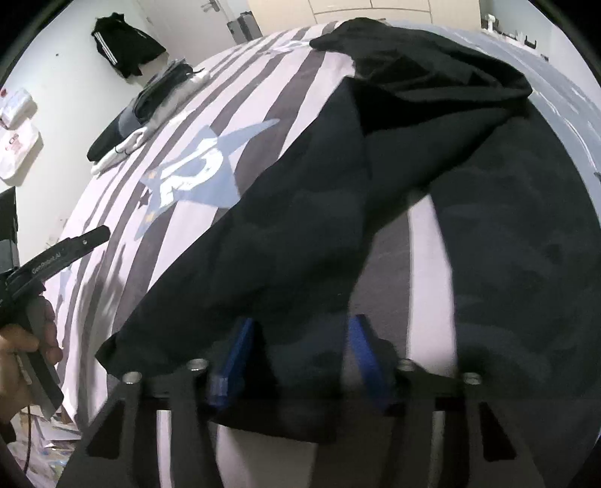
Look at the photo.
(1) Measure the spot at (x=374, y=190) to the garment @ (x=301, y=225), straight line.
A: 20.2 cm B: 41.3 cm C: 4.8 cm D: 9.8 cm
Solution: C
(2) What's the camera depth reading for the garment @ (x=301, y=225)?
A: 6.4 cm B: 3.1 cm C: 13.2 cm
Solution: C
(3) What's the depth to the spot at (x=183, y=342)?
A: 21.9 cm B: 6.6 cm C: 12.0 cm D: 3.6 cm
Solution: C
